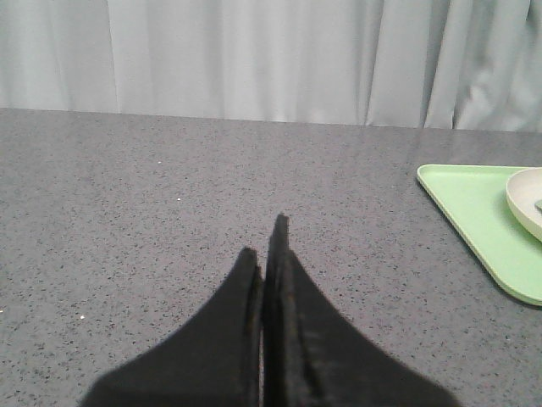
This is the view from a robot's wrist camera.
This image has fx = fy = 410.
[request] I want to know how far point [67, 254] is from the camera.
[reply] About 40.3 centimeters.
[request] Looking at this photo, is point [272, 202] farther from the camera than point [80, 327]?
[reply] Yep.
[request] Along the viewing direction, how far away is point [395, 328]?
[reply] About 34.8 centimeters.
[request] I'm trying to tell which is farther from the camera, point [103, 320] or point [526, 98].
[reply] Point [526, 98].
